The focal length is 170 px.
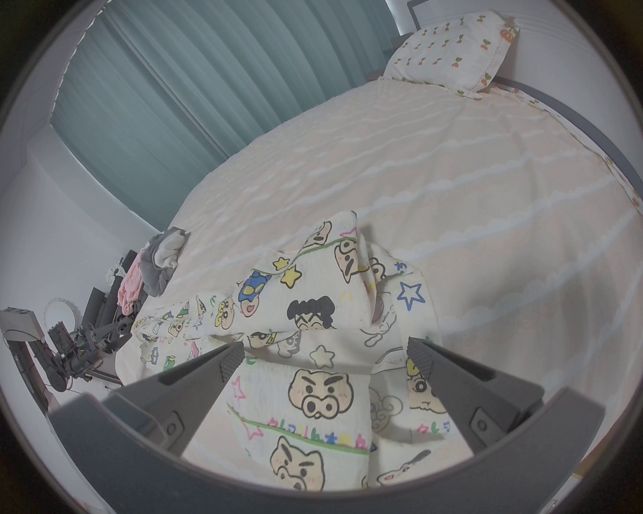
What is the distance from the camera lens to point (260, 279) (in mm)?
201

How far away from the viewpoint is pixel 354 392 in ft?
0.318

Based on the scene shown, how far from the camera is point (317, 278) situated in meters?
0.153

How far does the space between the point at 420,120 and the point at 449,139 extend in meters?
0.109

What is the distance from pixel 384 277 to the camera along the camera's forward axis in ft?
0.521

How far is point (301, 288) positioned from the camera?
15.8cm

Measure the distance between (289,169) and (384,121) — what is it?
0.823 feet

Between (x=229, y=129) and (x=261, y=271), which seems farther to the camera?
(x=229, y=129)

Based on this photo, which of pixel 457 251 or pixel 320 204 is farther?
pixel 320 204

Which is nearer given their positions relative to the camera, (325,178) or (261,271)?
(261,271)

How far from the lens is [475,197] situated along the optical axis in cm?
14.9

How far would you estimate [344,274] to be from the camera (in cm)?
14.2

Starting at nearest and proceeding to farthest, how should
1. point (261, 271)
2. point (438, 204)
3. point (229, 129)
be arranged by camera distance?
point (438, 204)
point (261, 271)
point (229, 129)

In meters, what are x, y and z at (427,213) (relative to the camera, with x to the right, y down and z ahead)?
(0.117, -0.048, 0.170)

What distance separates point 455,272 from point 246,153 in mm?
1105

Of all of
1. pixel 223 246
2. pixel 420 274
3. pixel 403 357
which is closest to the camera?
pixel 403 357

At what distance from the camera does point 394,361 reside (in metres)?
0.120

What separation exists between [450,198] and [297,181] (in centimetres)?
27.0

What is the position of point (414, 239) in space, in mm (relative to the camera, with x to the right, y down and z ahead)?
(95, -19, 164)

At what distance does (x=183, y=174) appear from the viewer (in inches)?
53.80

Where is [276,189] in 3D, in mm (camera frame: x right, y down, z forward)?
(-98, -148, 358)

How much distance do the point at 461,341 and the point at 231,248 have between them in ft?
1.204

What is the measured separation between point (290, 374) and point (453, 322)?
0.135 meters
